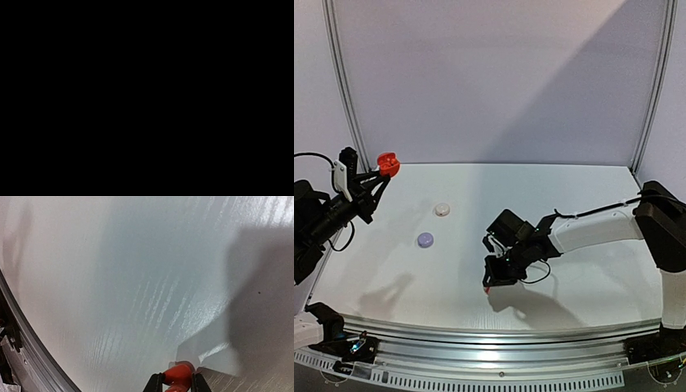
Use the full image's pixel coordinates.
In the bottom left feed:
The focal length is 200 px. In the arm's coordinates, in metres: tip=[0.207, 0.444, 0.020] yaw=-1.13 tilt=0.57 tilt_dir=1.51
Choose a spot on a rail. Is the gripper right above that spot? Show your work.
Rail: pixel (24, 339)
Spot straight below the gripper: (176, 381)
Gap right in the picture ≈ -0.292 m
Gap up in the picture ≈ -0.067 m, after correcting for the viewing angle (in raw pixels, the point is above the landing spot)
Picture right, in the arm's axes = (cos(yaw), sin(yaw)) = (cos(-1.13), sin(-1.13)) = (0.427, -0.904)
Picture up, in the arm's axes = (-sin(yaw), cos(yaw)) = (0.904, 0.427)
Move = gap right × picture right + gap up × picture up = -0.292 × (0.427, -0.904) + (-0.067) × (0.904, 0.427) = (-0.185, 0.235) m
Goal = tip + move = (0.207, 0.444) + (-0.185, 0.235) = (0.022, 0.679) m
Distance to move = √((-0.185)² + 0.235²) = 0.299 m
Lined up (within 0.02 m)? 0.299 ≥ 0.02, so no
